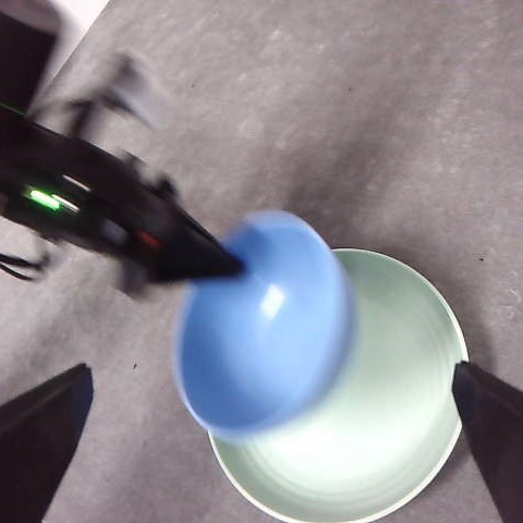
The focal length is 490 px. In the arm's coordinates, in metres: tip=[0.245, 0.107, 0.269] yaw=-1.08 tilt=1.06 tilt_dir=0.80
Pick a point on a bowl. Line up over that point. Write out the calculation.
Bowl: at (264, 320)
Going straight down, the gripper lands at: (459, 512)
Gap right in the picture ≈ -0.093 m
Gap up in the picture ≈ 0.114 m
Picture right, in the arm's axes = (cos(yaw), sin(yaw)) = (cos(-1.08), sin(-1.08)) = (0.471, -0.882)
Picture up, in the arm's axes = (-sin(yaw), cos(yaw)) = (0.882, 0.471)
Move = gap right × picture right + gap up × picture up = -0.093 × (0.471, -0.882) + 0.114 × (0.882, 0.471) = (0.057, 0.136) m
Goal = tip + move = (0.245, 0.107) + (0.057, 0.136) = (0.302, 0.243) m
Length of the move = √(0.057² + 0.136²) = 0.147 m
Lined up to begin with (within 0.02 m)? 0.147 ≥ 0.02, so no
